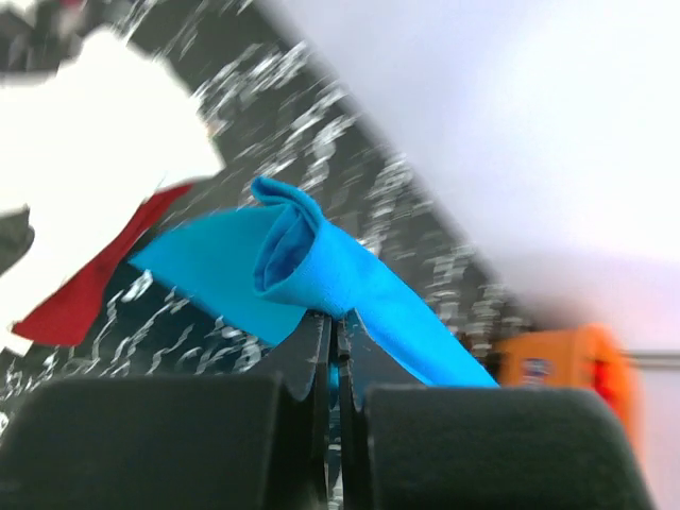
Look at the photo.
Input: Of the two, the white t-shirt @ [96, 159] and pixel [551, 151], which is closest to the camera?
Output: The white t-shirt @ [96, 159].
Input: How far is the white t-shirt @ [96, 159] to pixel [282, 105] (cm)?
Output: 31.1 cm.
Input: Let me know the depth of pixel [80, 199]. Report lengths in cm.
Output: 28.1 cm.
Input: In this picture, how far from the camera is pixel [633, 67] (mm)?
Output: 449 mm.
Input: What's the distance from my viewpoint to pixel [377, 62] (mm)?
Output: 568 mm.
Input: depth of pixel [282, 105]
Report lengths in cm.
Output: 55.1 cm.
